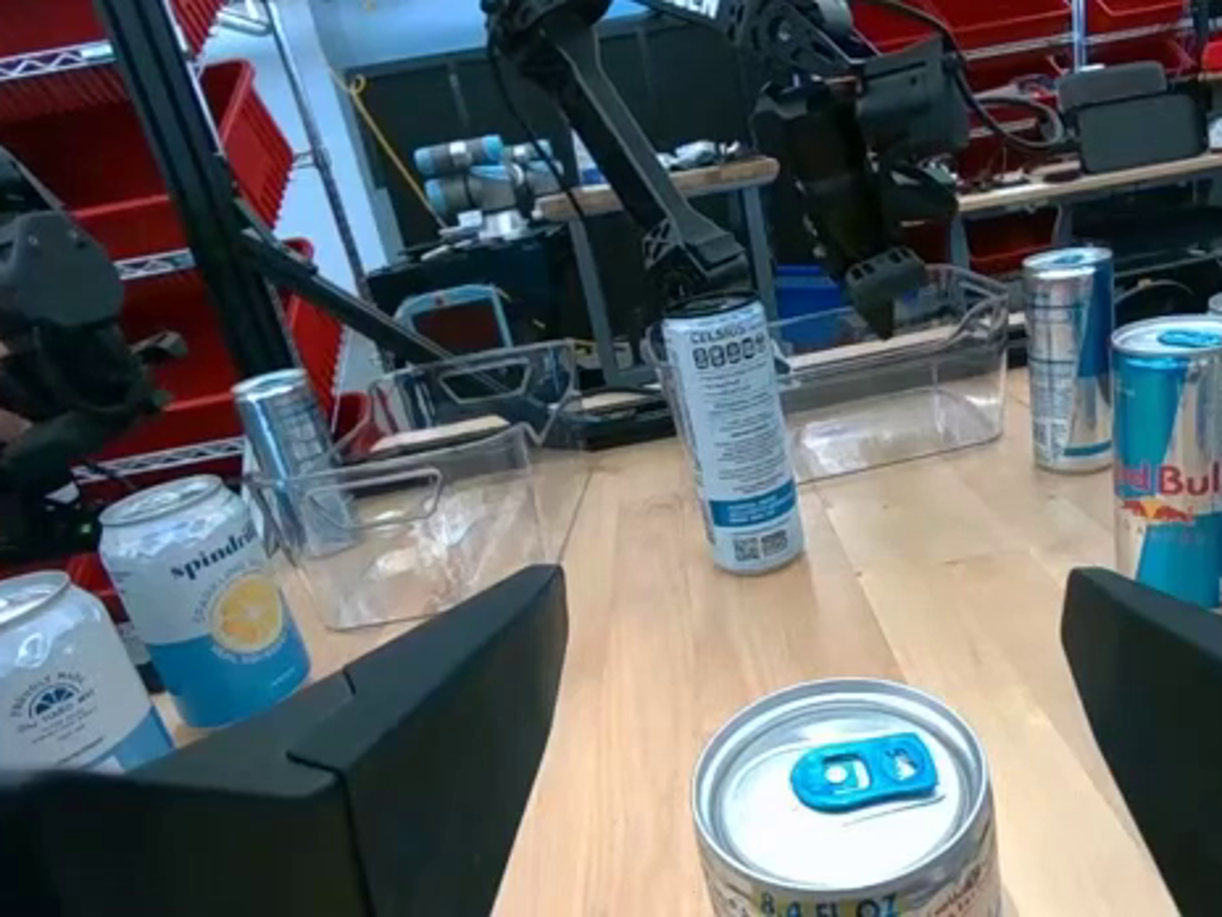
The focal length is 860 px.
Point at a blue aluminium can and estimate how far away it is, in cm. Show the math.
Position in the image: (1070, 272)
Edge pixels: (1069, 249), (1069, 470)
Size in pixels = 470 − 249 = 221 px
Actual size ≈ 14.0 cm
Distance = focal length × actual size / size in pixels = 860 × 14.0 / 221 = 54.5 cm
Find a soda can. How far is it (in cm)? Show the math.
Position in the image: (844, 783)
Edge pixels: (693, 798), (991, 798)
Size in pixels = 991 − 693 = 298 px
Actual size ≈ 6.3 cm
Distance = focal length × actual size / size in pixels = 860 × 6.3 / 298 = 18.2 cm
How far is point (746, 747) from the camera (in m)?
0.21
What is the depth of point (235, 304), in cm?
68.4
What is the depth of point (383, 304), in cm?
299.0
